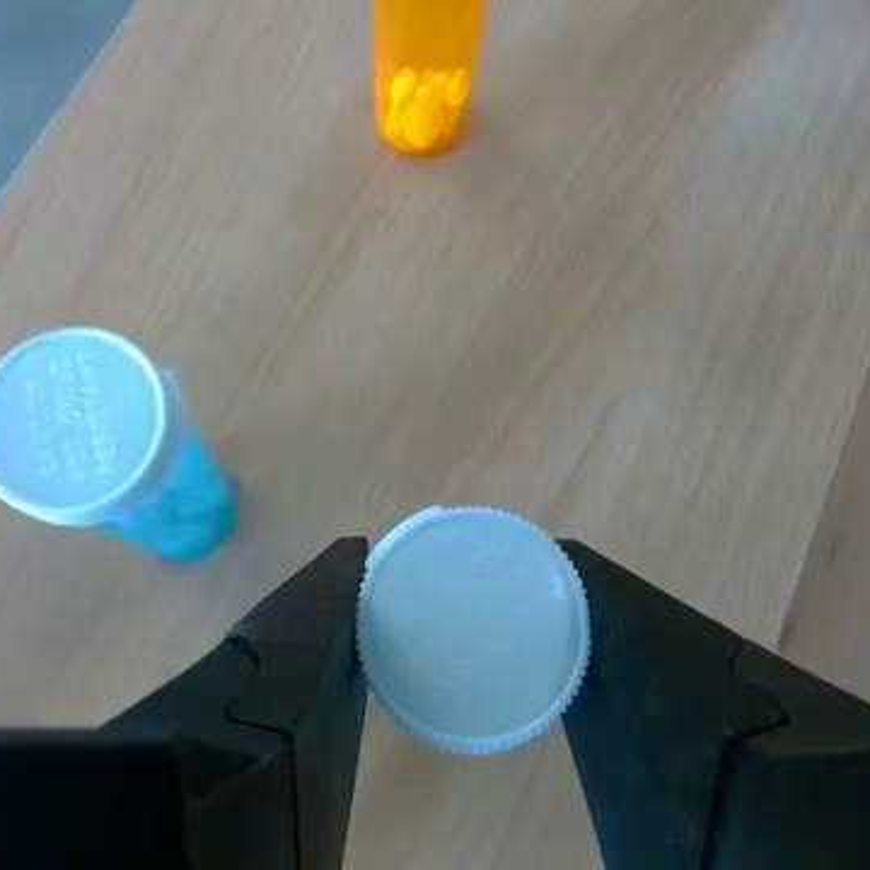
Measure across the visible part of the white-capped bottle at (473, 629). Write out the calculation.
Physical size ≈ 2.7 cm
Endpoints: (473, 508), (473, 755)
Size in the image = 755 − 508 = 247 px
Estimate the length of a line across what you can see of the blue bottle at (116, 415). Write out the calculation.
Physical size ≈ 2.4 cm
Endpoints: (84, 524), (137, 346)
Size in the image = √((137 − 84)² + (524 − 346)²) = 186 px
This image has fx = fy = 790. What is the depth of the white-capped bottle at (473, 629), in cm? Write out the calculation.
Distance = focal length × physical size ÷ size in the image = 790 × 2.7 ÷ 247 = 8.6 cm
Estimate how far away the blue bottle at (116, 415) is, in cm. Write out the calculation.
Distance = focal length × physical size ÷ size in the image = 790 × 2.4 ÷ 186 = 10.2 cm
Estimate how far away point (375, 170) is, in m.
0.183
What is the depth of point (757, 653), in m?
0.073
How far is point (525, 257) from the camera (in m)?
0.178
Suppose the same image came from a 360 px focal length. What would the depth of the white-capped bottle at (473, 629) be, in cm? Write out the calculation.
Distance = focal length × physical size ÷ size in the image = 360 × 2.7 ÷ 247 = 3.9 cm
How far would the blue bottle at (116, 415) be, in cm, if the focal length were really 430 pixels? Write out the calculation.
Distance = focal length × physical size ÷ size in the image = 430 × 2.4 ÷ 186 = 5.5 cm
